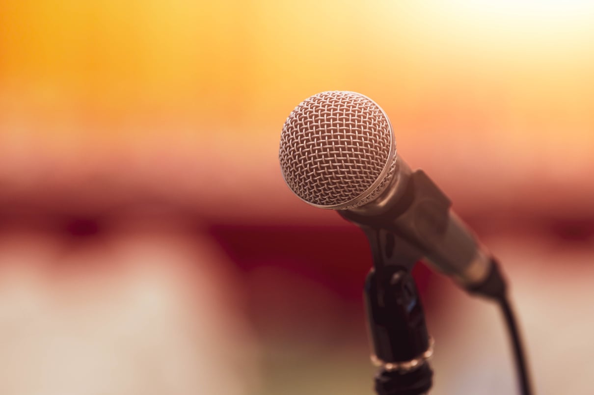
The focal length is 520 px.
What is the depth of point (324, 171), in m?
0.219
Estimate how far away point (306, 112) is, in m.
0.234
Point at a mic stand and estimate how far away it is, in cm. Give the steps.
Position in the image: (396, 318)
Edges: (384, 230), (407, 394)
Size in the image = sqrt((407 - 384)^2 + (394 - 230)^2) = 166 px
True size: about 8.5 cm
Distance = focal length * true size / size in the image = 520 * 8.5 / 166 = 26.6 cm
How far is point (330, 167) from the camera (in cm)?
21.8
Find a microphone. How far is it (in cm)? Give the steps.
Position in the image: (378, 185)
Edges: (291, 112), (503, 292)
Size in the image = sqrt((503 - 291)^2 + (292 - 112)^2) = 278 px
True size: about 12.5 cm
Distance = focal length * true size / size in the image = 520 * 12.5 / 278 = 23.4 cm
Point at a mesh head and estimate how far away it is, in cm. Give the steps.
Position in the image: (338, 150)
Edges: (332, 207), (342, 92)
Size in the image = sqrt((342 - 332)^2 + (207 - 92)^2) = 115 px
True size: about 5.0 cm
Distance = focal length * true size / size in the image = 520 * 5.0 / 115 = 22.6 cm
